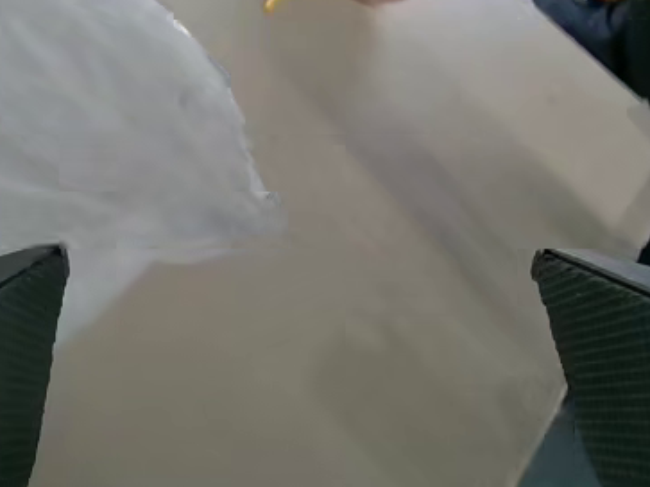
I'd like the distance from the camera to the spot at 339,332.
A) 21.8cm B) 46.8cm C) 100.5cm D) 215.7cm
A

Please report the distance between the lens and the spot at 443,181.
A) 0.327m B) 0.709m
A

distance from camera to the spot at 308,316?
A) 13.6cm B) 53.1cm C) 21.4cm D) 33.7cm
C

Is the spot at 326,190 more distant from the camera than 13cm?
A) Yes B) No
A

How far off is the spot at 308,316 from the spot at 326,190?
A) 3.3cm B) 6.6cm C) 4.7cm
B

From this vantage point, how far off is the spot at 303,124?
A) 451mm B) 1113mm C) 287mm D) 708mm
C

